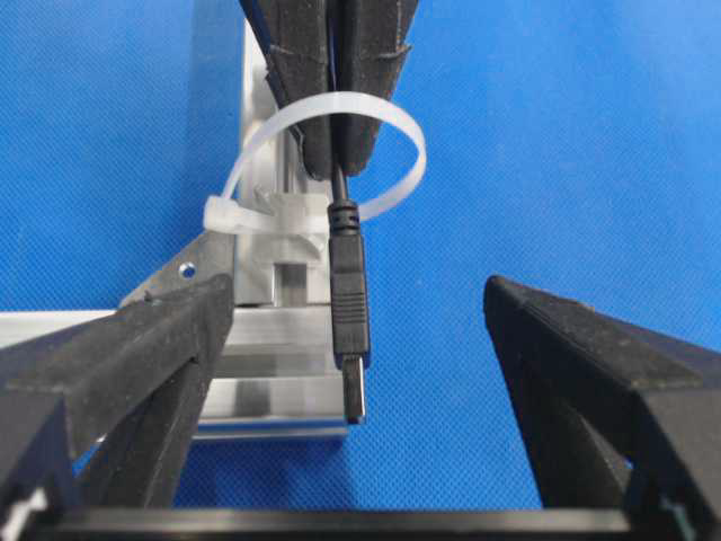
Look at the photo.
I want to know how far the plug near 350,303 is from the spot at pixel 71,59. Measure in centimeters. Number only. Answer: 16.3
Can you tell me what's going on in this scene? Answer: A black cable with a metal-tipped connector hangs down in front of a silver metal frame, with a white cable tie looped around it. Dark gripper fingers reach in from both lower sides, and another pair of dark jaws is at the top. Everything sits over a textured blue surface.
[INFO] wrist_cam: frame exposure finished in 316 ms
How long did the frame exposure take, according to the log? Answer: 316 ms
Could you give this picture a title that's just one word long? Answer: Connector
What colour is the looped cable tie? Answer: Translucent white
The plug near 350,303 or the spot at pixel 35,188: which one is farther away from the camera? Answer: spot at pixel 35,188
